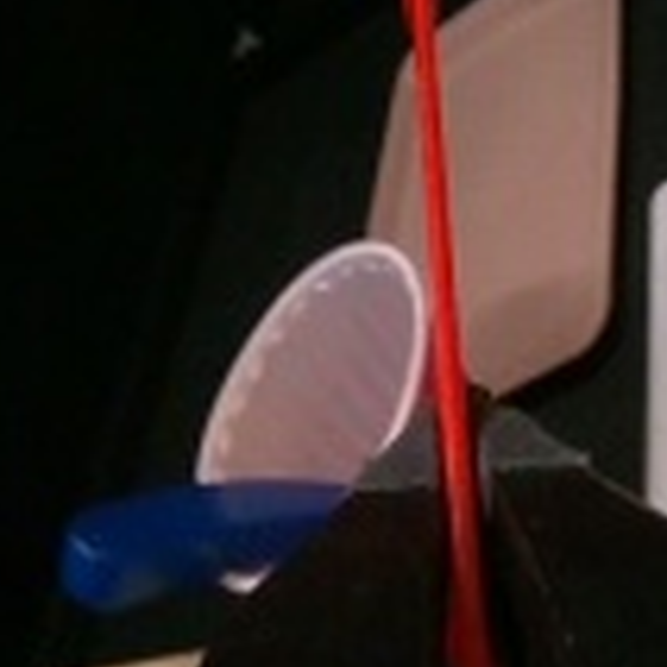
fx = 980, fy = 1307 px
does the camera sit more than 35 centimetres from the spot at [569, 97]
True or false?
True
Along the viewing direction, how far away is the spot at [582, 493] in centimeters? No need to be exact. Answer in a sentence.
The picture puts the spot at [582, 493] at a depth of 11 centimetres.
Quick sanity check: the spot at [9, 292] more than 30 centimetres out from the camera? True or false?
True
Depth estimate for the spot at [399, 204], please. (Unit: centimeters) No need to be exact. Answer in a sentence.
The distance from the camera to the spot at [399, 204] is 57 centimetres.
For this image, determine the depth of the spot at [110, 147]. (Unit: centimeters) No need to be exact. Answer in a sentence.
The distance between the camera and the spot at [110, 147] comes out to 73 centimetres.
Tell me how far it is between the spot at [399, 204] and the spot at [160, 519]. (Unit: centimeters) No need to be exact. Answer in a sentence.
The distance of the spot at [399, 204] from the spot at [160, 519] is about 29 centimetres.
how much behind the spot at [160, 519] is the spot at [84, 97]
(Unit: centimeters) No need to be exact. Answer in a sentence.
Along the optical axis, the spot at [84, 97] lies beyond the spot at [160, 519] by 42 centimetres.
